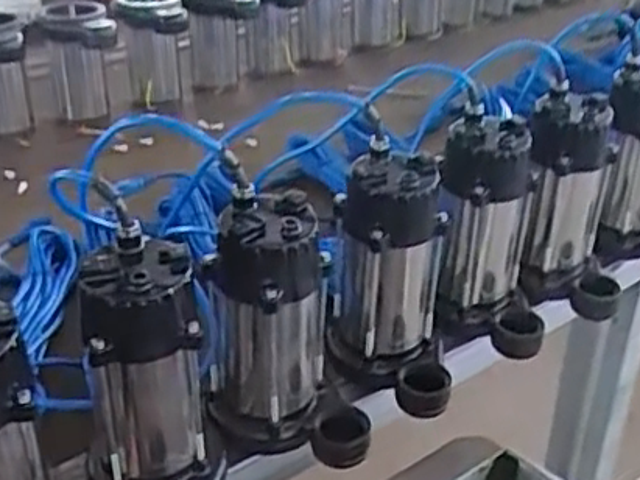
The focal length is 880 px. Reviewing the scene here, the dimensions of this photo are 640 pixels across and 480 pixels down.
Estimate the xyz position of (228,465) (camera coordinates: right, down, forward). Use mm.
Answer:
(-87, 212, 832)

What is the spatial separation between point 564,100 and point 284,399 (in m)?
0.471

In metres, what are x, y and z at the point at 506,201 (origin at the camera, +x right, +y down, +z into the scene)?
(0.203, -0.041, 0.950)

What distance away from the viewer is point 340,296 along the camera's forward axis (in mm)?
949

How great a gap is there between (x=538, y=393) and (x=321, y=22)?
88.0cm

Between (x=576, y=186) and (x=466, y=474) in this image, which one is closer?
(x=466, y=474)

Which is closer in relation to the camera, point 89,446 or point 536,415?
point 89,446

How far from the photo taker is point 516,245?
1000 millimetres

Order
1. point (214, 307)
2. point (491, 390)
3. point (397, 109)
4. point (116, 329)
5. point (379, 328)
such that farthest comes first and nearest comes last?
point (397, 109) > point (491, 390) > point (379, 328) > point (214, 307) > point (116, 329)

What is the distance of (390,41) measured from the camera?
6.350ft

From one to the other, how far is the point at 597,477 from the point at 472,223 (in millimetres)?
701

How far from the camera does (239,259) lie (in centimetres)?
76.1

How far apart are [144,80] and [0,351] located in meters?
0.990

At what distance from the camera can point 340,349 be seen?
3.085ft

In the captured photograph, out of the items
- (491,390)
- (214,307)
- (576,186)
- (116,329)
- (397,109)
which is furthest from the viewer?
(397,109)

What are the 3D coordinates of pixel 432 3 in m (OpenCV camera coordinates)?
(0.250, -0.527, 1.957)

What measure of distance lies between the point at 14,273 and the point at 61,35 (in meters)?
0.619

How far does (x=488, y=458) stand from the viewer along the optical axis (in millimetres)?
854

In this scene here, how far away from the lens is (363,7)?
1.835 m

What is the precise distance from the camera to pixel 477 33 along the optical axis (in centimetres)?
209.9

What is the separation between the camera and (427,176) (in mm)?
847

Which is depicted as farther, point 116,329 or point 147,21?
point 147,21

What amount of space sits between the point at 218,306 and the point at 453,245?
284 millimetres
